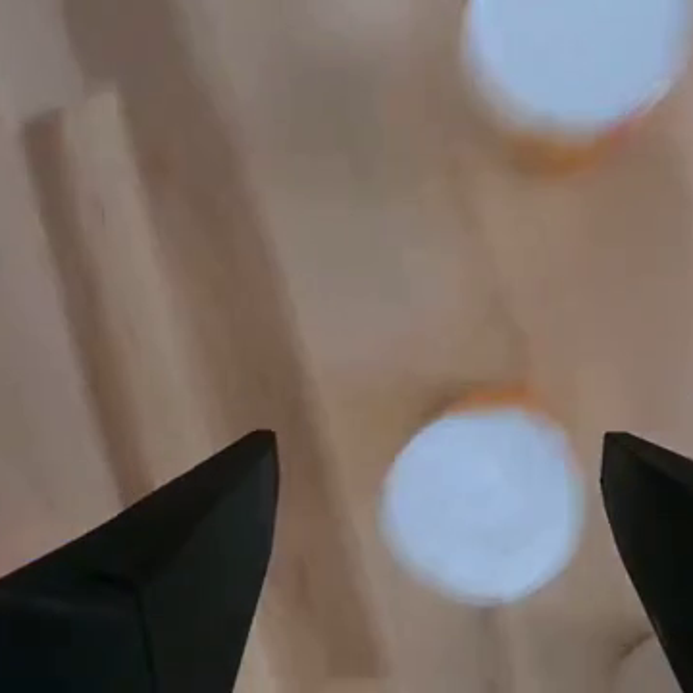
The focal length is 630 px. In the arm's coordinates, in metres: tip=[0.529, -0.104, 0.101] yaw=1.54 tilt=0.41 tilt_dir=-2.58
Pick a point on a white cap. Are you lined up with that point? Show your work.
White cap: pixel (484, 491)
Where the gripper would land: (467, 428)
Error right in the image ≈ 0.004 m
Error up in the image ≈ -0.014 m
Image right, in the arm's axes = (cos(yaw), sin(yaw)) = (cos(1.54), sin(1.54)) = (0.031, 1.000)
Image up, in the arm's axes = (-sin(yaw), cos(yaw)) = (-1.000, 0.031)
Move = error right × image right + error up × image up = 0.004 × (0.031, 1.000) + (-0.014) × (-1.000, 0.031) = (0.014, 0.004) m
Target = tip + move = (0.529, -0.104) + (0.014, 0.004) = (0.543, -0.100) m
Length of the move = √(0.014² + 0.004²) = 0.015 m
Lined up (within 0.02 m)? 0.015 < 0.02, so yes
